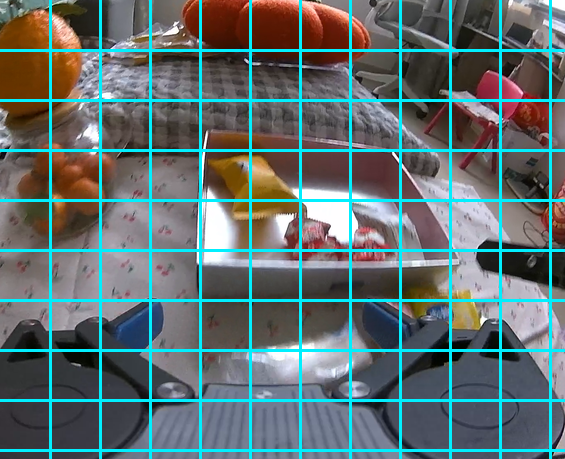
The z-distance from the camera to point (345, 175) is 40.4 cm.
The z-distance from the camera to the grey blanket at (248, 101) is 38.6 cm.
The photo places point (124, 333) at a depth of 9.6 cm.
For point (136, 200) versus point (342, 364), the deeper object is point (136, 200).
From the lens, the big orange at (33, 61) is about 15.1 cm away.
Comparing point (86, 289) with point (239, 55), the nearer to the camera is point (86, 289).
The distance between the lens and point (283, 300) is 25.7 cm.
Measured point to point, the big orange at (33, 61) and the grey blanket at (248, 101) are 28.0 cm apart.
